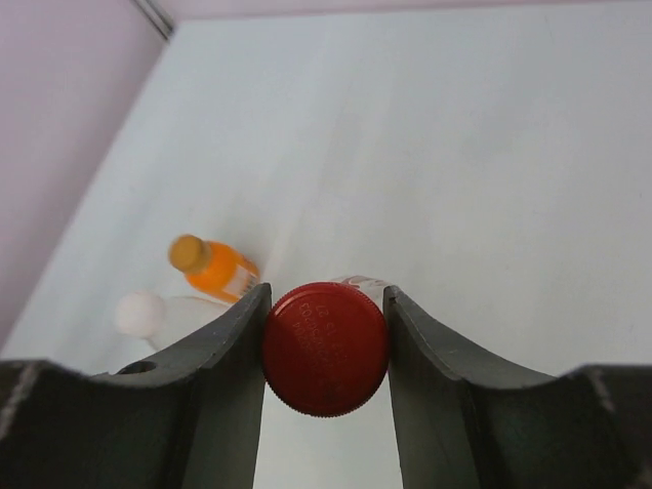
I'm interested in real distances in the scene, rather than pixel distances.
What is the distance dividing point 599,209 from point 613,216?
15 millimetres

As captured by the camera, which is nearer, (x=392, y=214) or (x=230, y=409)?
(x=230, y=409)

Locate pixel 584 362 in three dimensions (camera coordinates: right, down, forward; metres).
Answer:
(0.242, 0.110, 0.367)

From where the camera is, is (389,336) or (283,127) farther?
(283,127)

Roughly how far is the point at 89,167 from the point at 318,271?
1.746 ft

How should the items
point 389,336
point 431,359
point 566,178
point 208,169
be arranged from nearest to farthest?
point 431,359
point 389,336
point 566,178
point 208,169

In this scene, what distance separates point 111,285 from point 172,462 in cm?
61.6

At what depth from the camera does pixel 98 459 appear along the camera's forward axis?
45 mm

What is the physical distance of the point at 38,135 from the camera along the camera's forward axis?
2.174 ft

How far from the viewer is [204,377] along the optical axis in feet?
0.230

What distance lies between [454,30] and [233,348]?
61.0cm

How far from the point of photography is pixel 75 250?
0.654 meters

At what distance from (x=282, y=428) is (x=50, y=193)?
0.584 metres

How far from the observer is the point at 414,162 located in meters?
0.506

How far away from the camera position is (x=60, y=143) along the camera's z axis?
0.695 m

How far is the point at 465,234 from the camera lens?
0.451 m

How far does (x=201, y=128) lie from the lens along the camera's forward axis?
661mm

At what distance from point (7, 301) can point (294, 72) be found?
2.019ft

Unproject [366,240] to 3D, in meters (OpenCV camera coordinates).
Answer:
(0.049, -0.005, 0.489)

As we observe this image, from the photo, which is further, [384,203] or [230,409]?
[384,203]

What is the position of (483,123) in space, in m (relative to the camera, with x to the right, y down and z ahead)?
(0.195, -0.150, 0.494)

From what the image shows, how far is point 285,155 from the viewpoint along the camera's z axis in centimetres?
58.0

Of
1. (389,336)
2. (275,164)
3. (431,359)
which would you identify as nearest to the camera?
(431,359)
